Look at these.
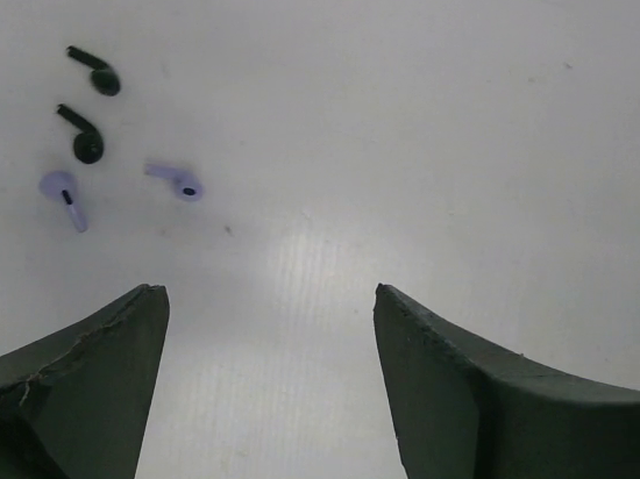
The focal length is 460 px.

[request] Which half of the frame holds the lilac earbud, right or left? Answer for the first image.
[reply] Left
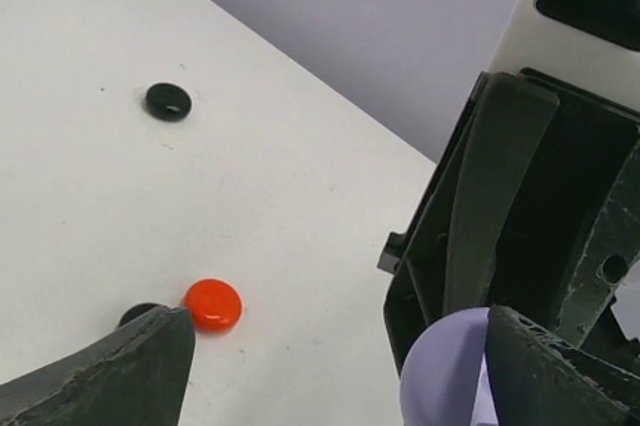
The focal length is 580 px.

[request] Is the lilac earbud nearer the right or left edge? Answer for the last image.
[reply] Right
